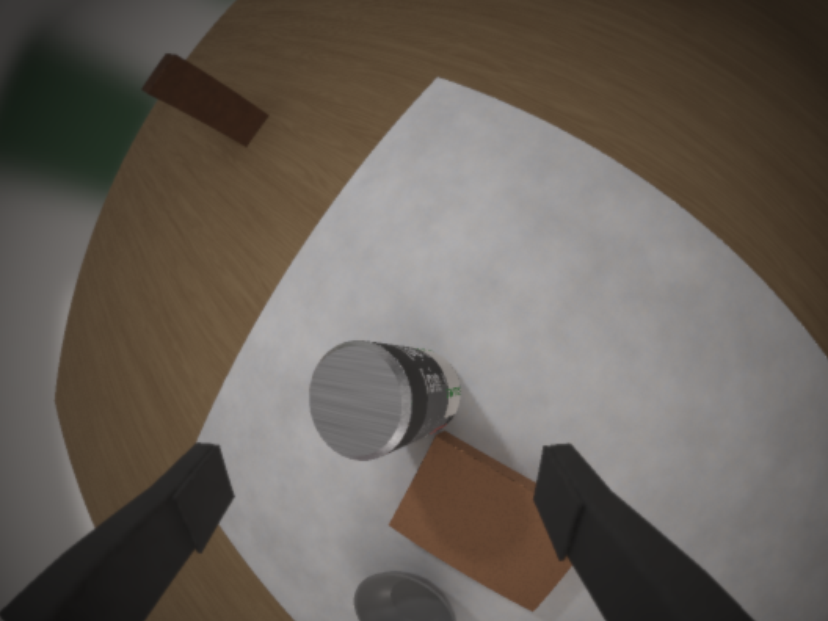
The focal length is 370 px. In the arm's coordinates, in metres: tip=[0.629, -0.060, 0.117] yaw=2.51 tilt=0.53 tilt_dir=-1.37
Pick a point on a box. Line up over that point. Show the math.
Box: pixel (480, 521)
Where the gripper would land: (502, 406)
Error right in the image ≈ -0.011 m
Error up in the image ≈ -0.091 m
Image right, in the arm's axes = (cos(yaw), sin(yaw)) = (cos(2.51), sin(2.51)) = (-0.807, 0.590)
Image up, in the arm's axes = (-sin(yaw), cos(yaw)) = (-0.590, -0.807)
Move = error right × image right + error up × image up = -0.011 × (-0.807, 0.590) + (-0.091) × (-0.590, -0.807) = (0.063, 0.067) m
New position = tip + move = (0.629, -0.060) + (0.063, 0.067) = (0.692, 0.007) m
Length of the move = √(0.063² + 0.067²) = 0.092 m
Lined up before the move (within 0.02 m)? 0.092 ≥ 0.02, so no
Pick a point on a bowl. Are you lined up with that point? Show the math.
Bowl: pixel (406, 613)
Where the gripper would land: (502, 406)
Error right in the image ≈ -0.087 m
Error up in the image ≈ -0.221 m
Image right, in the arm's axes = (cos(yaw), sin(yaw)) = (cos(2.51), sin(2.51)) = (-0.807, 0.590)
Image up, in the arm's axes = (-sin(yaw), cos(yaw)) = (-0.590, -0.807)
Move = error right × image right + error up × image up = -0.087 × (-0.807, 0.590) + (-0.221) × (-0.590, -0.807) = (0.201, 0.127) m
New position = tip + move = (0.629, -0.060) + (0.201, 0.127) = (0.830, 0.067) m
Length of the move = √(0.201² + 0.127²) = 0.238 m
Lined up (within 0.02 m)? 0.238 ≥ 0.02, so no
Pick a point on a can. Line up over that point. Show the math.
Can: pixel (380, 397)
Where the gripper would land: (502, 406)
Error right in the image ≈ -0.051 m
Error up in the image ≈ 0.014 m
Image right, in the arm's axes = (cos(yaw), sin(yaw)) = (cos(2.51), sin(2.51)) = (-0.807, 0.590)
Image up, in the arm's axes = (-sin(yaw), cos(yaw)) = (-0.590, -0.807)
Move = error right × image right + error up × image up = -0.051 × (-0.807, 0.590) + 0.014 × (-0.590, -0.807) = (0.033, -0.041) m
New position = tip + move = (0.629, -0.060) + (0.033, -0.041) = (0.662, -0.101) m
Length of the move = √(0.033² + (-0.041)²) = 0.053 m
Lined up before the move (within 0.02 m)? 0.053 ≥ 0.02, so no
